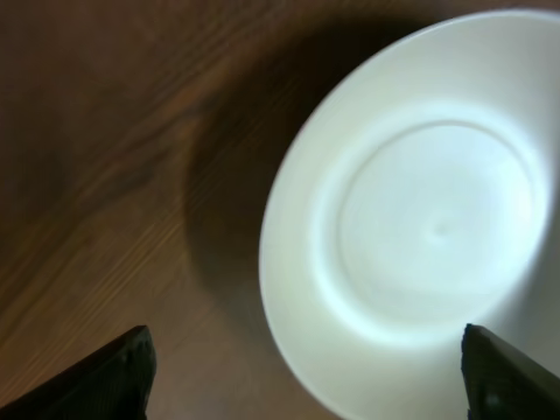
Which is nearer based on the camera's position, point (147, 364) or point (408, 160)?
point (147, 364)

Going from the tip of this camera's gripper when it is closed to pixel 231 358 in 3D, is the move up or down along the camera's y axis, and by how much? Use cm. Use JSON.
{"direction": "down", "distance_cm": 5.4}

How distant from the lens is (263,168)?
200 mm

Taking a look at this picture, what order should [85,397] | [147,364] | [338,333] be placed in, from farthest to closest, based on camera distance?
[338,333]
[147,364]
[85,397]

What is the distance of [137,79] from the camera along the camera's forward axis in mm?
186

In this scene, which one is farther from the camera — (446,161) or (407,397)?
(407,397)

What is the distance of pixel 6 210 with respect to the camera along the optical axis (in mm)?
199

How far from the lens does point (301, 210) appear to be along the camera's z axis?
0.650 feet

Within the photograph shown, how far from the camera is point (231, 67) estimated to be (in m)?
0.186

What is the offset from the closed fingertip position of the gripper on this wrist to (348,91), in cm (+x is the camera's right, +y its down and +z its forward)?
(2.7, -9.0, 8.2)

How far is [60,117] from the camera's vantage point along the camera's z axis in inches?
7.43

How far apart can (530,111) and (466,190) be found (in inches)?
2.09

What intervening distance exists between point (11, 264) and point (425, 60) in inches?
9.23

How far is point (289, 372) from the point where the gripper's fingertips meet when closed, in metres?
0.153

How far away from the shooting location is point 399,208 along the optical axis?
0.684 ft

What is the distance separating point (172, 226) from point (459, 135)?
162 millimetres

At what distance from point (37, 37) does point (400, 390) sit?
0.895 ft

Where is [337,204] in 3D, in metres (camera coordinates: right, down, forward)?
(0.032, -0.003, 0.205)

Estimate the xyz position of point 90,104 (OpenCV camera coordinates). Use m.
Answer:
(-0.092, -0.051, 0.188)

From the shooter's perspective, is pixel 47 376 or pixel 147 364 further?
pixel 47 376

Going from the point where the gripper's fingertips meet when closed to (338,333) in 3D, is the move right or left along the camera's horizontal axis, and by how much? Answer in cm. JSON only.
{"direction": "right", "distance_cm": 2.9}

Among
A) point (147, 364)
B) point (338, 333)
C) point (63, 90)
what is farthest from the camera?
point (338, 333)

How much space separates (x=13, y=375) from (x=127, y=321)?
0.074 meters

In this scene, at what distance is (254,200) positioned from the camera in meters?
0.204

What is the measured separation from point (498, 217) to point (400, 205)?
60mm

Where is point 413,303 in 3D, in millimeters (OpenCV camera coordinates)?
(81, 57, 225)

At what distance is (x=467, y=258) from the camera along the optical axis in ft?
0.718
